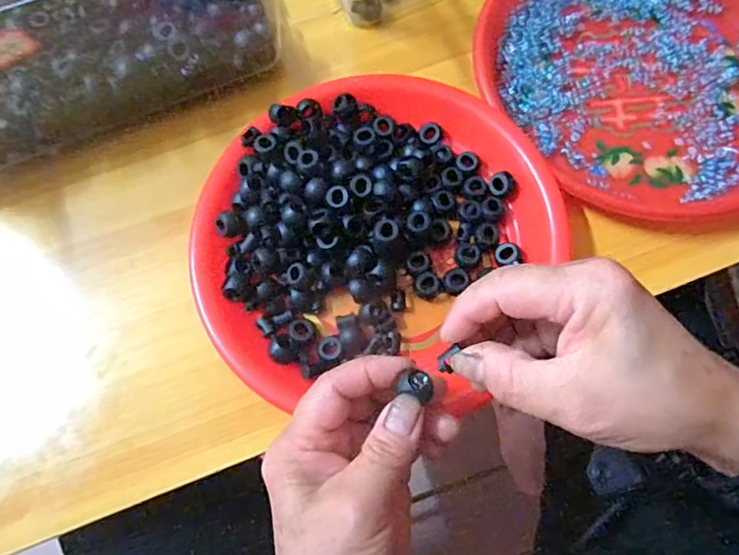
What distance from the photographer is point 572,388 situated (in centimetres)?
20.4

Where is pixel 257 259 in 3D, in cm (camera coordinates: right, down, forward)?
(-6.9, -1.1, 33.5)

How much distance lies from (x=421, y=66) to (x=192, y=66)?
16.7 cm

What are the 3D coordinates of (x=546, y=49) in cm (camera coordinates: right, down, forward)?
(13.5, -17.3, 39.9)

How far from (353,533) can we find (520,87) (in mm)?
315

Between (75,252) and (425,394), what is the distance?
0.989ft

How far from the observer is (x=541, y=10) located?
1.333 feet

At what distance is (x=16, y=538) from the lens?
329 mm

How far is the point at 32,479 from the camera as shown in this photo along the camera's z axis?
13.18 inches

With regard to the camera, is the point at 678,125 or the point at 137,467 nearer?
the point at 137,467

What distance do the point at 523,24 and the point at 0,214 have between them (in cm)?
41.0

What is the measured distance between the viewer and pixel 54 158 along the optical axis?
406 millimetres

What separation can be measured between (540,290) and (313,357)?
161 millimetres

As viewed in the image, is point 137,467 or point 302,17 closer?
point 137,467

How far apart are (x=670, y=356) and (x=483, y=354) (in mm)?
71

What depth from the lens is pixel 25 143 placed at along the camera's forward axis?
0.375 meters

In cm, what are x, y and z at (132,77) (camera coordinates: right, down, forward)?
(-15.6, -13.2, 35.5)

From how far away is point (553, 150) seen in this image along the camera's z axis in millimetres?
377

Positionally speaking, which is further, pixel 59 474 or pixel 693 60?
pixel 693 60

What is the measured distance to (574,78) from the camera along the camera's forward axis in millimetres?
392

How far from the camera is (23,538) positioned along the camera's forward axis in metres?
0.328

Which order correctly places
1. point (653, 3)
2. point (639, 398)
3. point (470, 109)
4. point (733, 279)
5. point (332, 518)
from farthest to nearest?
1. point (733, 279)
2. point (653, 3)
3. point (470, 109)
4. point (332, 518)
5. point (639, 398)

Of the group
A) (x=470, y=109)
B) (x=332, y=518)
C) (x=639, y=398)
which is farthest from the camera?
(x=470, y=109)
